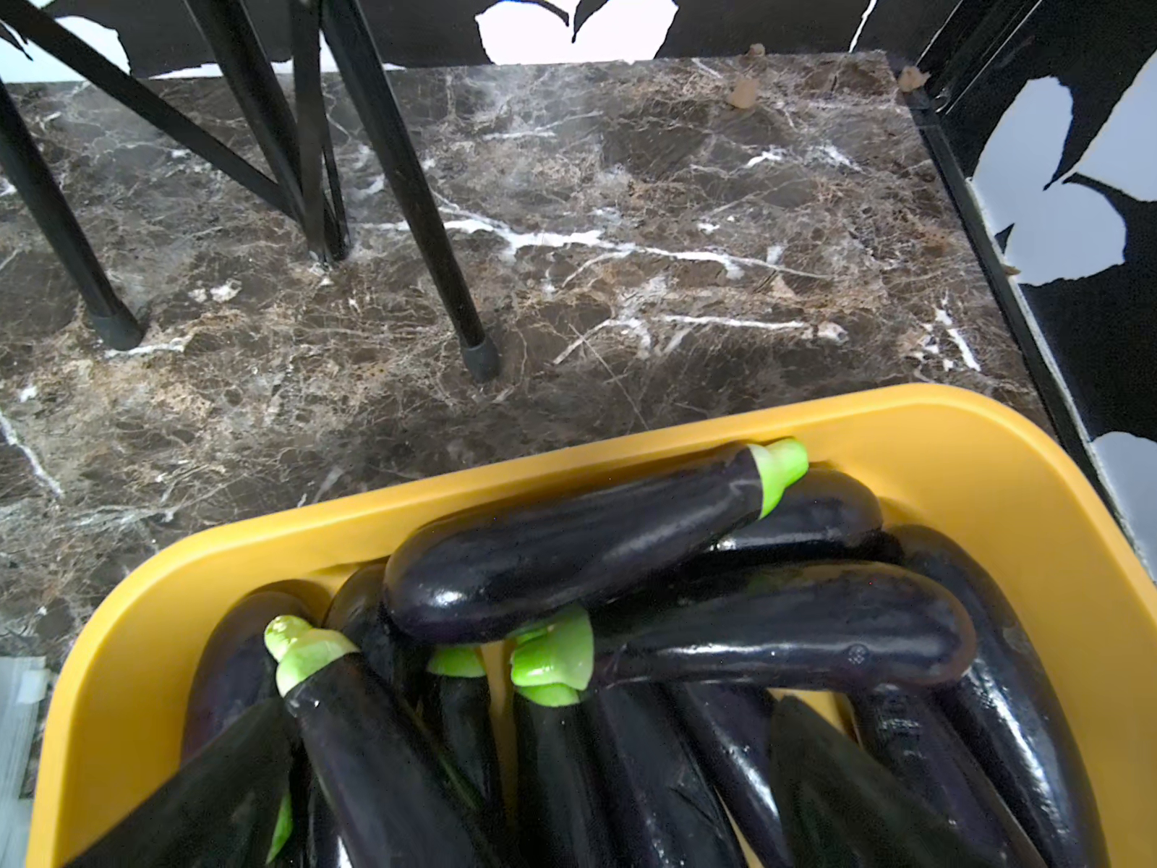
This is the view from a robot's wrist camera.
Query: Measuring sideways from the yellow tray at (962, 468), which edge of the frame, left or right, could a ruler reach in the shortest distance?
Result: right
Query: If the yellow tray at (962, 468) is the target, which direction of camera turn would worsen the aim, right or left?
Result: left
